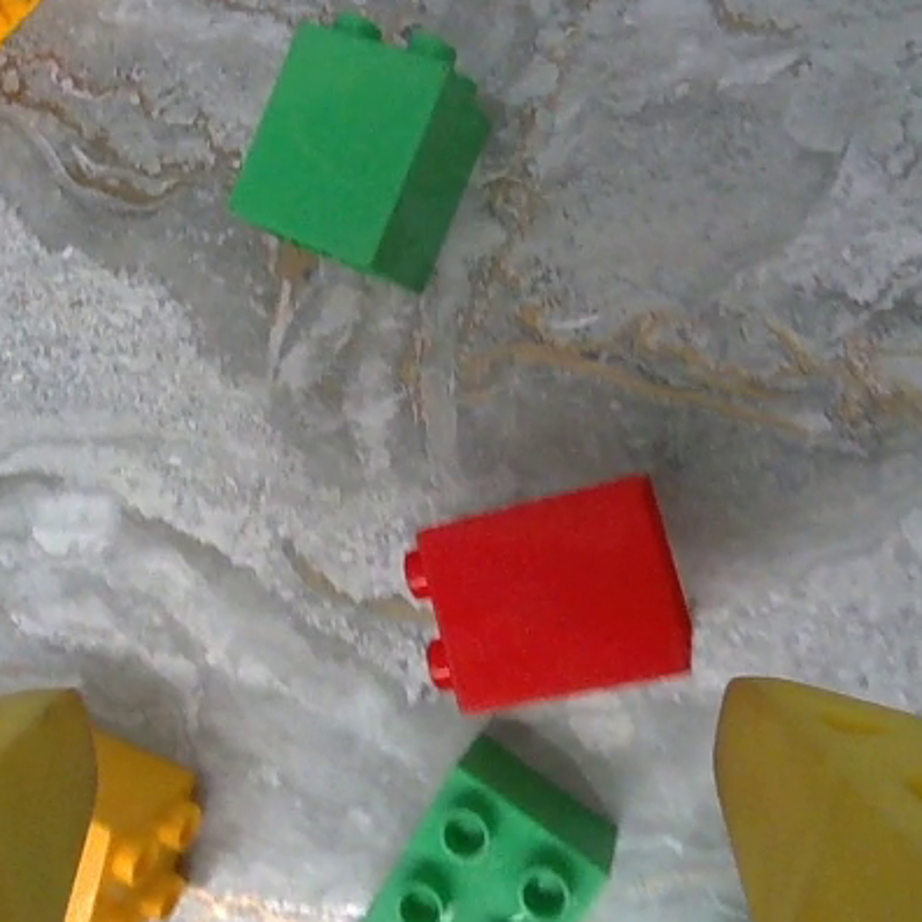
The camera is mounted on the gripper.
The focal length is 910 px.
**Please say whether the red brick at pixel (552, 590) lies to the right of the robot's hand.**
yes

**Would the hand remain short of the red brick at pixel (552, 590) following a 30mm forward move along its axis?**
yes

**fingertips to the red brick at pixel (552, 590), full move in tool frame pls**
24mm to the right; 20mm down; 49mm forward

